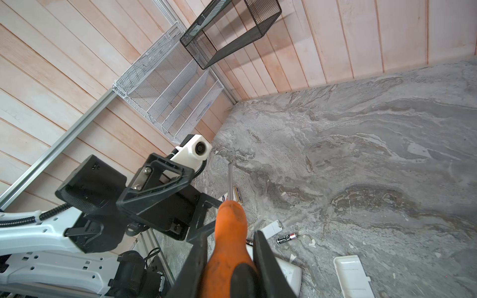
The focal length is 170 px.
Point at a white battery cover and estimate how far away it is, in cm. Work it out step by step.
Position in the image: (352, 276)
Endpoints: (339, 282), (365, 274)
Span in the image = √((365 - 339)² + (282 - 274)²) = 27 px
Physical span ≈ 3.9 cm
Depth = focal length · physical span / span in the image = 170 · 3.9 / 27 = 24.6 cm
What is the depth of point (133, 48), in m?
0.674
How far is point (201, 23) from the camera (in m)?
0.578
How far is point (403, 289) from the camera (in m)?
0.221
